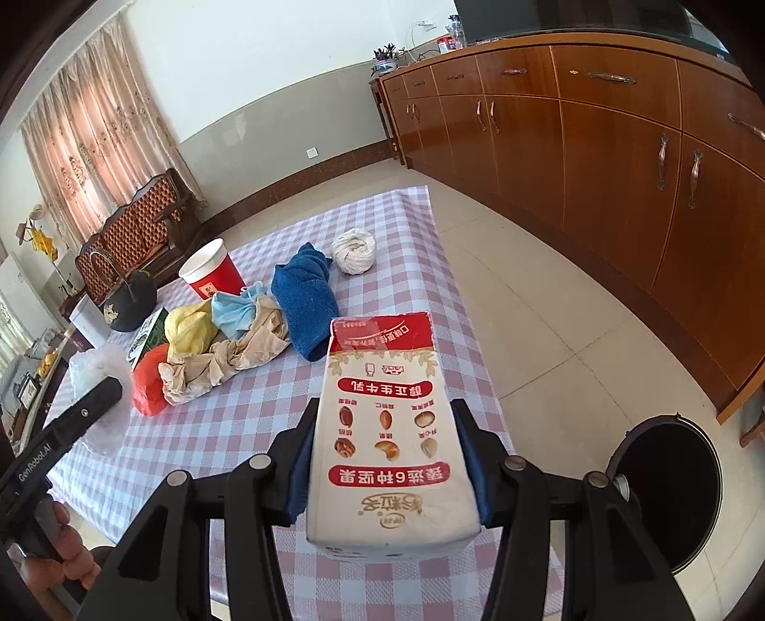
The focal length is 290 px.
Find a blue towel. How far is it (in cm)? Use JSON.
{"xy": [301, 290], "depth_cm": 23.9}
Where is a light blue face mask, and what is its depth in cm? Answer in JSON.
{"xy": [232, 311], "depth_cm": 27.3}
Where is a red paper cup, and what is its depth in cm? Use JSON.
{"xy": [208, 270], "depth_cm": 27.8}
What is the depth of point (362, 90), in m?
1.87
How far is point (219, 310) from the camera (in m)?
0.27
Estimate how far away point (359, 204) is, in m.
0.45
